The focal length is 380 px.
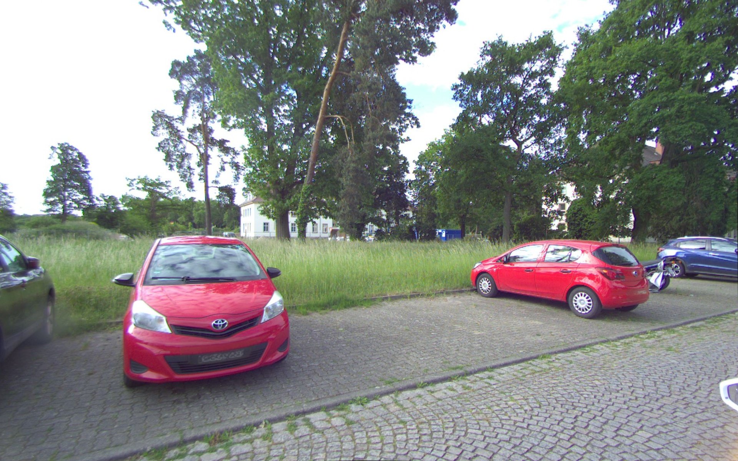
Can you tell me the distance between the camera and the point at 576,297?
754cm

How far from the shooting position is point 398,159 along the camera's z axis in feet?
198

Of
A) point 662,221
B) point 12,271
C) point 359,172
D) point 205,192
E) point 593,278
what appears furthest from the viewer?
point 662,221

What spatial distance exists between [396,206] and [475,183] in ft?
76.9

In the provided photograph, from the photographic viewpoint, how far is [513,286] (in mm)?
8813

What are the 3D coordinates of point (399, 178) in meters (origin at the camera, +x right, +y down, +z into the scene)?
(4.27, -7.93, 57.15)

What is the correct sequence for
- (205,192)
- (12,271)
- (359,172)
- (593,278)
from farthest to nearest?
1. (205,192)
2. (359,172)
3. (593,278)
4. (12,271)

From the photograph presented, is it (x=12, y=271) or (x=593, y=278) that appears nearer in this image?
(x=12, y=271)

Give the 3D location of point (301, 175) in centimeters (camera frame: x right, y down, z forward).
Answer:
(-589, -468, 3172)

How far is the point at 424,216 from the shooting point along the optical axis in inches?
2146

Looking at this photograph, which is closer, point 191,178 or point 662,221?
point 191,178

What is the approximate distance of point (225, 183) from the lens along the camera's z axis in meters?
41.8

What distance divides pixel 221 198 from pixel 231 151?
205 inches

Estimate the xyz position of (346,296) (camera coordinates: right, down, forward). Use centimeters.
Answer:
(-56, 135, 846)

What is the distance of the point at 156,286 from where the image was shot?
4.05 meters

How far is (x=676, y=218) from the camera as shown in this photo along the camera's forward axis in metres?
45.3

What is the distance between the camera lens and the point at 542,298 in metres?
9.02

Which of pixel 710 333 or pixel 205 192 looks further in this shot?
pixel 205 192

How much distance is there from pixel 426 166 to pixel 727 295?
46330 millimetres

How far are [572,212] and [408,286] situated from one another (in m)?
52.0

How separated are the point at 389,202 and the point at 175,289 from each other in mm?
52309

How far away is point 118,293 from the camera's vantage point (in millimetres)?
7056

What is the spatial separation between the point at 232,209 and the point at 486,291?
3853 cm
